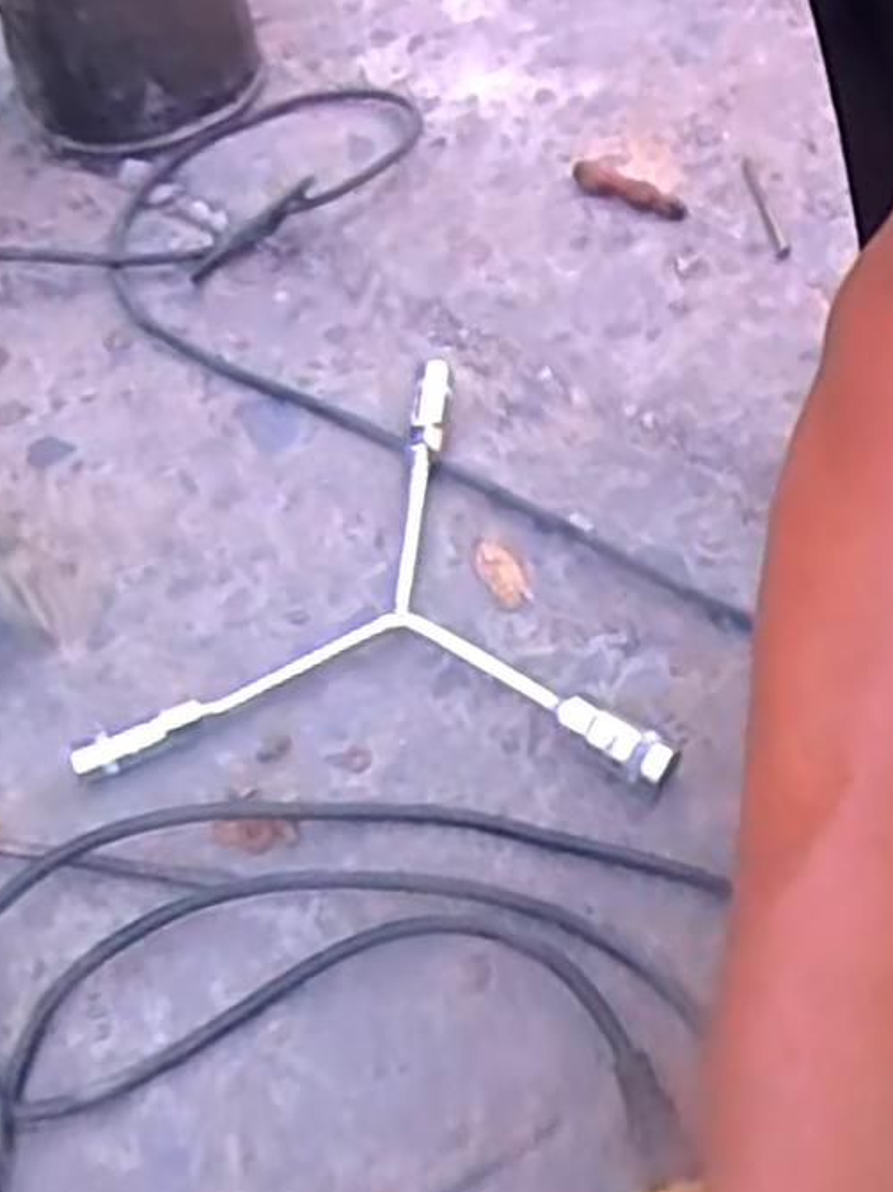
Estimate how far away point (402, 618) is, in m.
0.570
